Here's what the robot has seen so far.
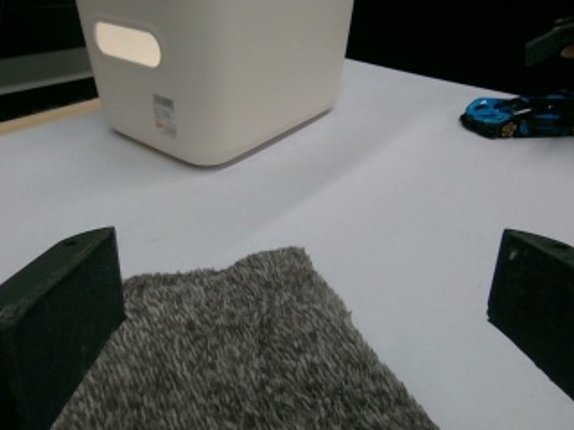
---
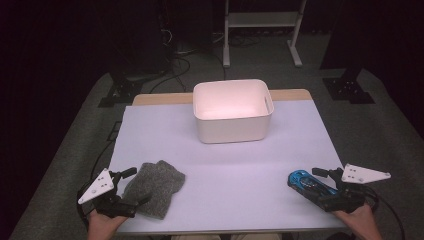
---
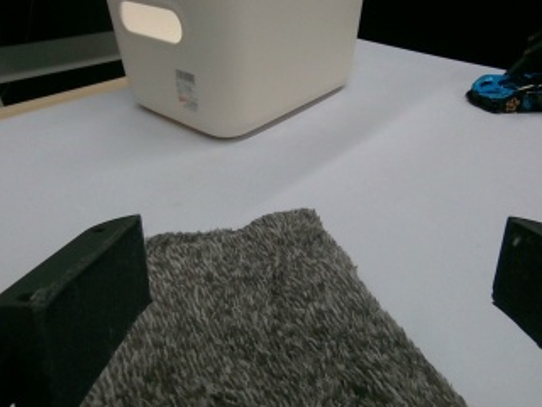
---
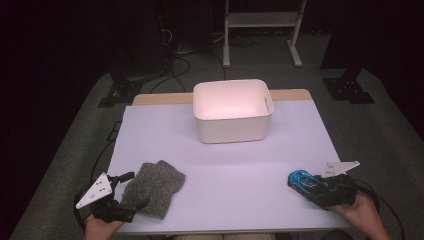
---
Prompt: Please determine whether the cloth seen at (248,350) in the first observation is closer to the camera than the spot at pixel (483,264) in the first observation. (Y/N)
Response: Y

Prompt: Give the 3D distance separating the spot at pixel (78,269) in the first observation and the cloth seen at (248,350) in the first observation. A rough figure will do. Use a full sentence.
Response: Taking depth into account, the spot at pixel (78,269) in the first observation and the cloth seen at (248,350) in the first observation are 0.12 m apart.

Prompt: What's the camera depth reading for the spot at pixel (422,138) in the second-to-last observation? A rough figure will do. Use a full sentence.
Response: Measured from the camera, the spot at pixel (422,138) in the second-to-last observation is 0.37 m away.

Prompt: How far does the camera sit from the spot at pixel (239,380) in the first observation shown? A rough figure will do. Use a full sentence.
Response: The z-distance from the camera to the spot at pixel (239,380) in the first observation shown is 0.17 m.

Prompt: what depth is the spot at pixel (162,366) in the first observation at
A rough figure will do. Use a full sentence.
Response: The distance between the lens and the spot at pixel (162,366) in the first observation is 0.17 m.

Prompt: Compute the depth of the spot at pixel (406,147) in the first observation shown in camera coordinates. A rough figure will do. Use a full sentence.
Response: Relative to the camera, the spot at pixel (406,147) in the first observation shown sits at a depth of 0.42 m.

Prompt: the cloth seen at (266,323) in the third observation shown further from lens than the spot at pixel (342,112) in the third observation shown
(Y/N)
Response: N

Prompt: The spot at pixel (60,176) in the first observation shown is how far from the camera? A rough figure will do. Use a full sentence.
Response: The photo places the spot at pixel (60,176) in the first observation shown at a depth of 0.33 m.

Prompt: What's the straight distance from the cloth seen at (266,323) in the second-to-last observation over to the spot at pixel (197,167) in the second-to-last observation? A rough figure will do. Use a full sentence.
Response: The distance of the cloth seen at (266,323) in the second-to-last observation from the spot at pixel (197,167) in the second-to-last observation is about 0.18 m.

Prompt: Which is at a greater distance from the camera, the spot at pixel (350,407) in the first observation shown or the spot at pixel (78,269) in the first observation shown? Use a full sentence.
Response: As for the spot at pixel (350,407) in the first observation shown and the spot at pixel (78,269) in the first observation shown, the farther away is the spot at pixel (350,407) in the first observation shown.

